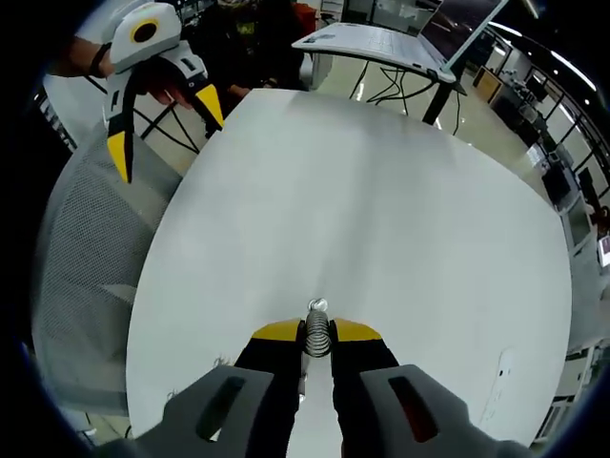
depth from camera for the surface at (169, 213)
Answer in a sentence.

Along the camera's viewing axis, the surface at (169, 213) is 23.6 centimeters out.

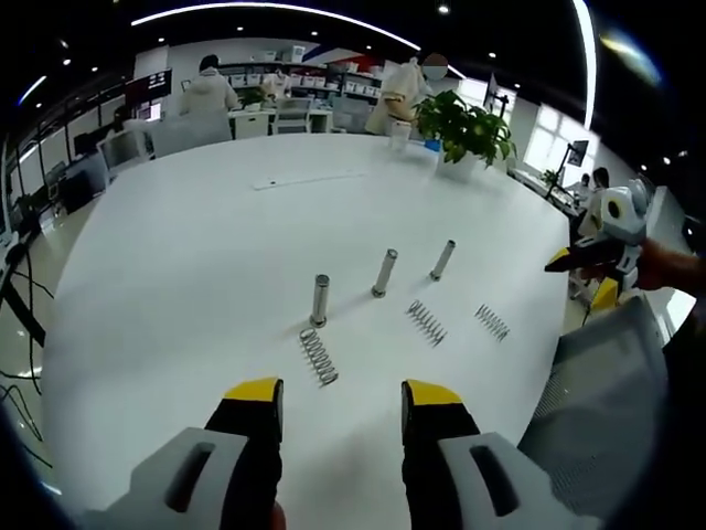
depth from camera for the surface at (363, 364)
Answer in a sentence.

Along the camera's viewing axis, the surface at (363, 364) is 19.8 centimeters out.

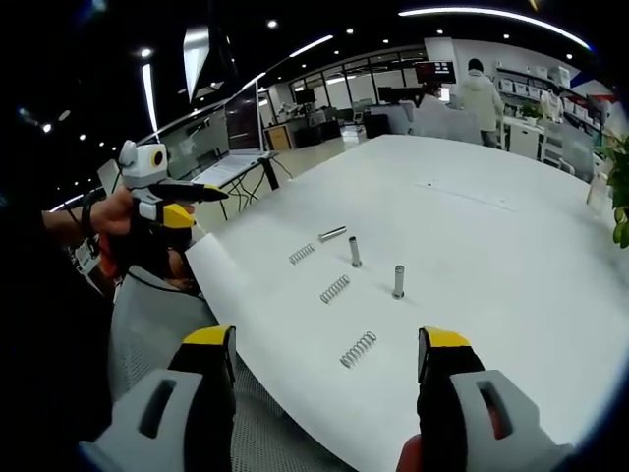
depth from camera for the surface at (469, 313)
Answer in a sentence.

Along the camera's viewing axis, the surface at (469, 313) is 22.1 centimeters out.

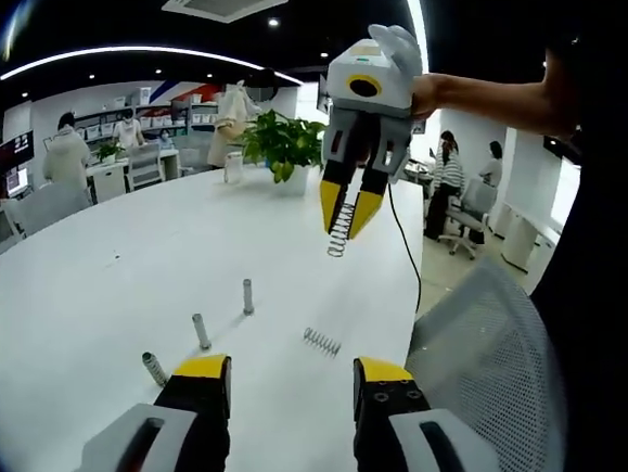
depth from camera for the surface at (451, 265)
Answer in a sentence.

Along the camera's viewing axis, the surface at (451, 265) is 228.3 centimeters out.

